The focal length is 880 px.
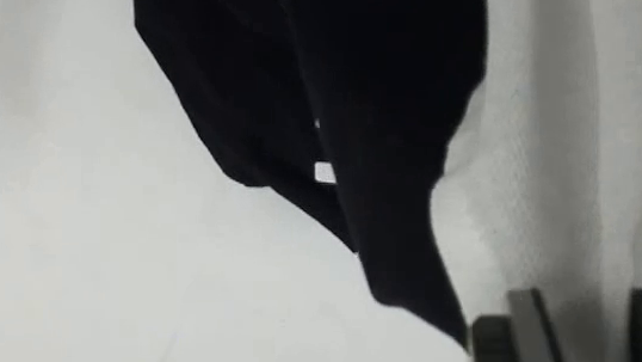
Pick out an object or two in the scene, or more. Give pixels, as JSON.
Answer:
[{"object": "bunched white towel", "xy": [567, 60]}]

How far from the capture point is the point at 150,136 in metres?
0.465

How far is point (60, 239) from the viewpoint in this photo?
0.492 meters

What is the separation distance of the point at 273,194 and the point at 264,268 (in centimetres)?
4.2

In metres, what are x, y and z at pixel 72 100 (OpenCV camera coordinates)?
(-0.125, -0.040, 0.470)

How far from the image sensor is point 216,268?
47.6 cm

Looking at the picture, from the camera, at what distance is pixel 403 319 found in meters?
0.458

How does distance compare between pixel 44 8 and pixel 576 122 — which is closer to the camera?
pixel 576 122

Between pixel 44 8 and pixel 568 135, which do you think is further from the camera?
pixel 44 8

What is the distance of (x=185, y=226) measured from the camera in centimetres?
47.4

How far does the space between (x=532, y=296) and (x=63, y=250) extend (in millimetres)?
379

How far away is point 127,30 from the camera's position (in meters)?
0.454

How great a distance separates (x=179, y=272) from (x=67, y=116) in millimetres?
98

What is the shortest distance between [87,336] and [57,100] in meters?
0.131

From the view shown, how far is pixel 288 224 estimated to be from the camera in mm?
461

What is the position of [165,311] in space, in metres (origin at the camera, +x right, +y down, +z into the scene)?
(-0.084, 0.072, 0.489)

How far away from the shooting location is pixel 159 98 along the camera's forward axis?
459 mm

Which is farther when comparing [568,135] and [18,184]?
[18,184]
